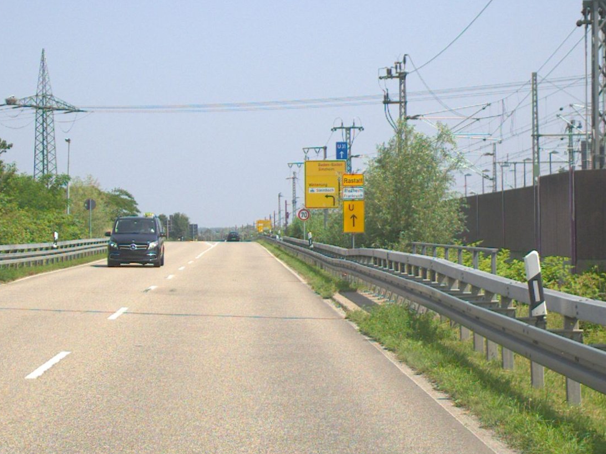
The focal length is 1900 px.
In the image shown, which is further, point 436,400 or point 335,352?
point 335,352

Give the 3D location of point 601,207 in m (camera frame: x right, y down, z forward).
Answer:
(7.36, -0.47, 47.03)

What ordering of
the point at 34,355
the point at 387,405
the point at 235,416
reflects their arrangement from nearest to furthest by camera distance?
the point at 235,416 → the point at 387,405 → the point at 34,355

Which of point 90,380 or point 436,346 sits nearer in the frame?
point 90,380

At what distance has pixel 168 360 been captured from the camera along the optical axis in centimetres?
2185

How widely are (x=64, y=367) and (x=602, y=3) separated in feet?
106

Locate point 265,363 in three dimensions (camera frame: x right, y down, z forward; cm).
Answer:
(-42, 154, 2146)

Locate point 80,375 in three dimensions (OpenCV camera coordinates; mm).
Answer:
(-2302, 1524, 19560)

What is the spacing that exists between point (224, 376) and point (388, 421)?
460cm

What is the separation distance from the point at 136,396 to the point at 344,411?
7.32ft

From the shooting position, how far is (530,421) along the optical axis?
1423cm

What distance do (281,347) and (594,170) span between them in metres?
24.3

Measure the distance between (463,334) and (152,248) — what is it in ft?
149

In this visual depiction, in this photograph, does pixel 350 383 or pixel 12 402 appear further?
pixel 350 383

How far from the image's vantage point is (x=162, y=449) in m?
13.1

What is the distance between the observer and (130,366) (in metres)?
20.7

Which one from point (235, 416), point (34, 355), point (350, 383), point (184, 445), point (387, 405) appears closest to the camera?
point (184, 445)

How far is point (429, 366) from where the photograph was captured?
20209 millimetres

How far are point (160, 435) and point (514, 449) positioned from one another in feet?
8.64

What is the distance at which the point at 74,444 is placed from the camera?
13421mm

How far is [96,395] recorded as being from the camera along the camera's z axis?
17.2m

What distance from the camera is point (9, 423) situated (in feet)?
48.3

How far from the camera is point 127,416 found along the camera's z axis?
15415mm
